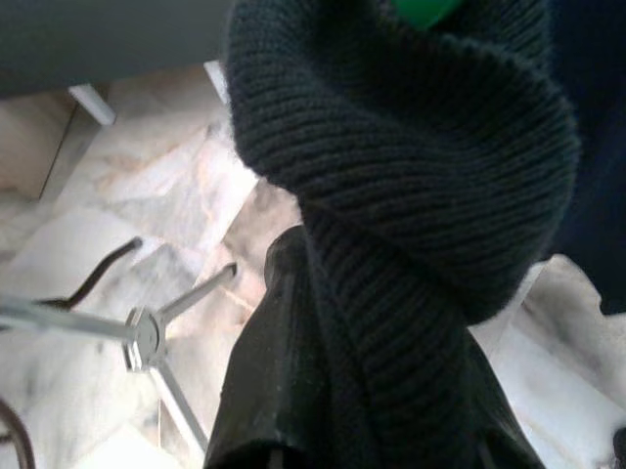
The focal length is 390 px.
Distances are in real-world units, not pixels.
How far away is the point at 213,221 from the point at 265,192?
5.19 inches

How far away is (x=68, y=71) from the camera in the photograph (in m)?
0.885

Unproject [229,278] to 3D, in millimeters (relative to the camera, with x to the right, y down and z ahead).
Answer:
(-174, 82, 808)

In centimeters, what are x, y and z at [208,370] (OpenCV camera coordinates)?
(-19.6, 24.5, 73.3)

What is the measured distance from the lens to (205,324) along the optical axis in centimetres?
77.4

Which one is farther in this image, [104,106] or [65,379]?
[104,106]

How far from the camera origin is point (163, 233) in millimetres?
896

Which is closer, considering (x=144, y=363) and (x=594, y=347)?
(x=144, y=363)

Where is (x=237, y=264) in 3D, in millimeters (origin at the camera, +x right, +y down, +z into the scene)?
(-161, 53, 821)

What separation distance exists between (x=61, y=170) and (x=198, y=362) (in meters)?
0.708

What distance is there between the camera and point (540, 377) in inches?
24.45

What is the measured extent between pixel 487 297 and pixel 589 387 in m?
0.704

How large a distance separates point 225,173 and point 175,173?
13.6 centimetres

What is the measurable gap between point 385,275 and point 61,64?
107.1 centimetres

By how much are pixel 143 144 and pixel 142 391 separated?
2.071ft

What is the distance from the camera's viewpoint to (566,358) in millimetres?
626

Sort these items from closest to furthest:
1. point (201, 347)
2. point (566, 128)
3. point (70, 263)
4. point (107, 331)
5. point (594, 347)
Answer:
1. point (566, 128)
2. point (107, 331)
3. point (594, 347)
4. point (201, 347)
5. point (70, 263)

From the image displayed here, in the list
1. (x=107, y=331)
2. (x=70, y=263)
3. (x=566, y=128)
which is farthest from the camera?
(x=70, y=263)

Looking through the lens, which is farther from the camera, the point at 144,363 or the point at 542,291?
the point at 542,291

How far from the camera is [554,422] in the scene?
59.2 cm

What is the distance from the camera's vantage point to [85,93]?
1.002m

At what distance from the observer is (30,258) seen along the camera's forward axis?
0.944 metres

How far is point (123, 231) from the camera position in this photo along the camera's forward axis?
3.029 feet
